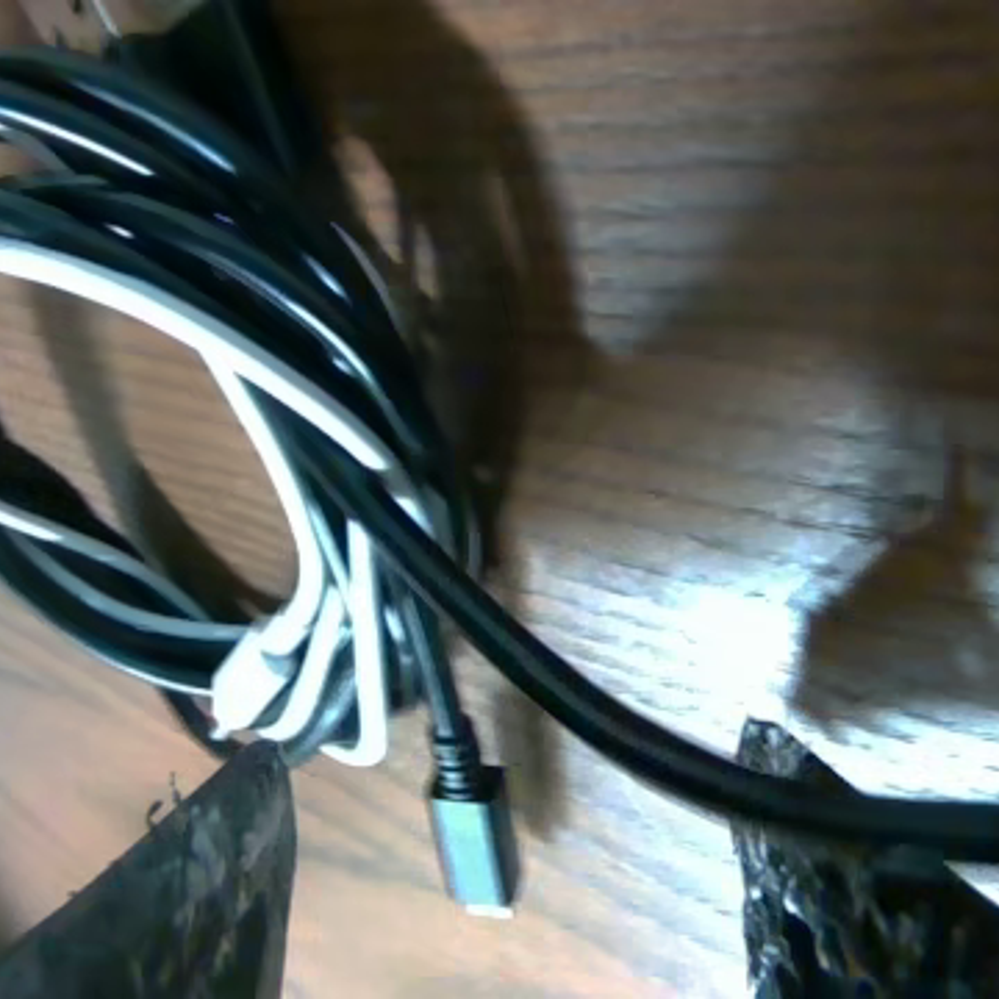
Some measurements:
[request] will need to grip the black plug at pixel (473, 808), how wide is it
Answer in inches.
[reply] 0.5 in.
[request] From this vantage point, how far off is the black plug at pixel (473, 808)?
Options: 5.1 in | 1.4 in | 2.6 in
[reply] 5.1 in
